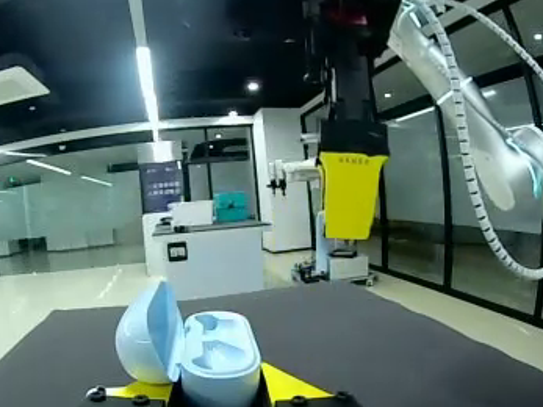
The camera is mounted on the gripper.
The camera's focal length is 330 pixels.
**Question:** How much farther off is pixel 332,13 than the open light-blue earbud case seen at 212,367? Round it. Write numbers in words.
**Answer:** Three centimetres

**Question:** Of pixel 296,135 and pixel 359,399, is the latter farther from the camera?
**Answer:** Nope

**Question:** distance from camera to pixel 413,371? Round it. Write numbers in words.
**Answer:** Thirty-two centimetres

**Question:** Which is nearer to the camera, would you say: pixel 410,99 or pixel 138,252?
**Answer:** Pixel 410,99

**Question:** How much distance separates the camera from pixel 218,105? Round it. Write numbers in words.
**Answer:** Four hundred sixty centimetres

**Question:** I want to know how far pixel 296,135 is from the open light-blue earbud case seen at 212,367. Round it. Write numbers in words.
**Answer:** Four hundred eighty centimetres

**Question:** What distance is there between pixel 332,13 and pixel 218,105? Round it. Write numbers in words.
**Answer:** Four hundred seventy-four centimetres

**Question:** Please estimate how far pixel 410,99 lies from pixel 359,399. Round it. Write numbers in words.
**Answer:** Three hundred forty-eight centimetres

